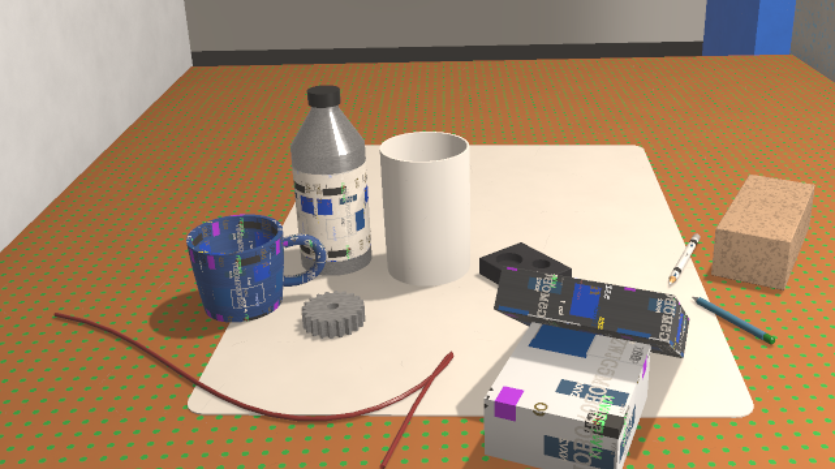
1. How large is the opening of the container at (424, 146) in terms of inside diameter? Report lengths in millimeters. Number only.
79
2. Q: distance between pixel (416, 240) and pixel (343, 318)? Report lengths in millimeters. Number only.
105
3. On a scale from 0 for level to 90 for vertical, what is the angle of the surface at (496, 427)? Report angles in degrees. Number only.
90
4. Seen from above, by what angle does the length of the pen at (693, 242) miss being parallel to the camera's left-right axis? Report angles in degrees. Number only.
61
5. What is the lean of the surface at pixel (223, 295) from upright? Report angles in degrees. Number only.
7
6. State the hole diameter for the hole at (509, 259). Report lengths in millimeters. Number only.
26
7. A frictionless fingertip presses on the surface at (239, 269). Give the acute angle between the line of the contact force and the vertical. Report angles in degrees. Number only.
86
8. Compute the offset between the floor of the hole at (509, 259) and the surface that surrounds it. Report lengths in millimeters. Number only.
8
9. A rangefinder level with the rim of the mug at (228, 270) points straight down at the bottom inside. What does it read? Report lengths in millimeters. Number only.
67
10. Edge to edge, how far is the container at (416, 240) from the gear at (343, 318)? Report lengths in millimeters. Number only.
61
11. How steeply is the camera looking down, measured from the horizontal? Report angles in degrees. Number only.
26
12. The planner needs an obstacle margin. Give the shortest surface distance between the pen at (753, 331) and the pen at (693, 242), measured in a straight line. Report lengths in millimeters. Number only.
27
